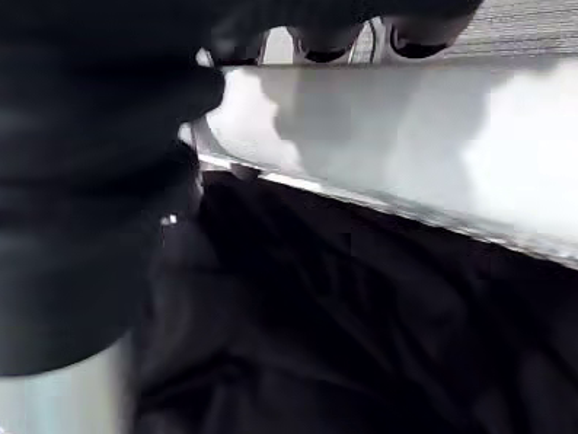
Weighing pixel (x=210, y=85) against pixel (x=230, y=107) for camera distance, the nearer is pixel (x=210, y=85).
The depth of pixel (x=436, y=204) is 10 cm.
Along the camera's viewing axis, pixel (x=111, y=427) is 7 cm out.
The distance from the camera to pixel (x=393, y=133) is 10 cm.
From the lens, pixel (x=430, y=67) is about 9 cm away.
